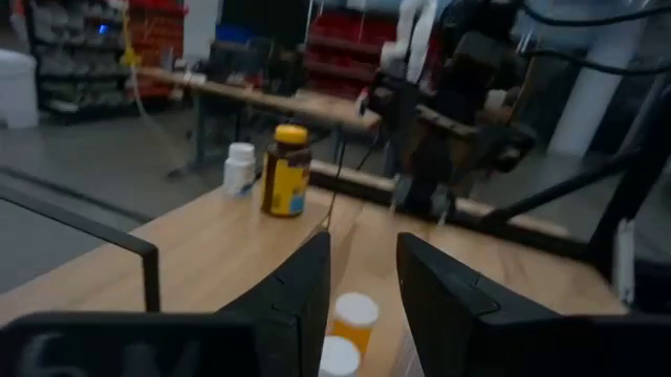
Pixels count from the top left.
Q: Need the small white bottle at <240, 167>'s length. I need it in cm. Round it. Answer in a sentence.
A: The longest visible dimension of the small white bottle at <240, 167> is 9 cm.
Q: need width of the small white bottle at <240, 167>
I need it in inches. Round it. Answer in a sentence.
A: Edge to edge, the small white bottle at <240, 167> spans 2 in.
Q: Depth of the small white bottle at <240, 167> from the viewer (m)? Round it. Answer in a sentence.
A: From the viewpoint of this photo, the small white bottle at <240, 167> is 0.57 m away.
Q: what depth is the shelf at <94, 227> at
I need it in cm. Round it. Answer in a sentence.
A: Along the camera's viewing axis, the shelf at <94, 227> is 20 cm out.
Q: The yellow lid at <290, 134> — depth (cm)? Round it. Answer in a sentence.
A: Along the camera's viewing axis, the yellow lid at <290, 134> is 51 cm out.
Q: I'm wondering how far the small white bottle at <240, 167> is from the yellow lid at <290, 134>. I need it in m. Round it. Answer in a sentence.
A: Measured in 3D, the distance from the yellow lid at <290, 134> to the small white bottle at <240, 167> is 0.12 m.
